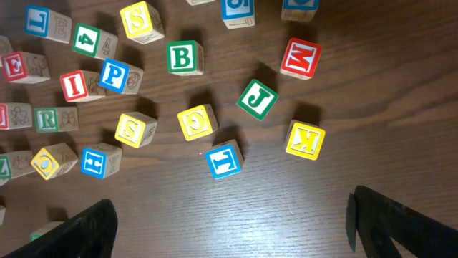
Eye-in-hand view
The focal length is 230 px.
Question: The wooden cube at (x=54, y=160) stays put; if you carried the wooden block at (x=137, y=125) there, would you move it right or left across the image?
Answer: left

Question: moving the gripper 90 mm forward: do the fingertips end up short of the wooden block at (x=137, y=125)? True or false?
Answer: True.

